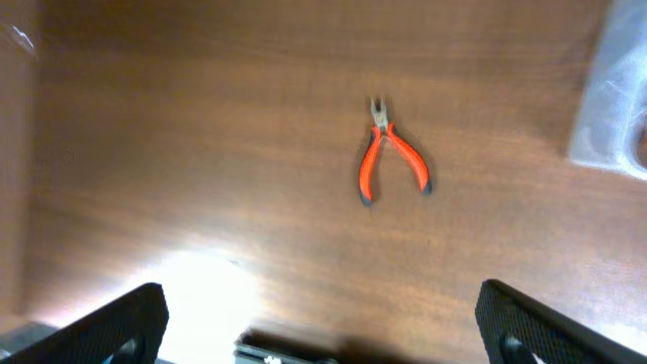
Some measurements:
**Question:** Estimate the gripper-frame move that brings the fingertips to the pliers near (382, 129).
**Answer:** Using the gripper's own axes, the move from the fingertips to the pliers near (382, 129) is 6 centimeters to the right, 3 centimeters down and 26 centimeters forward.

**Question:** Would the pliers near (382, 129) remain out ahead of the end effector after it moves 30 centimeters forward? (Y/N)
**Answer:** N.

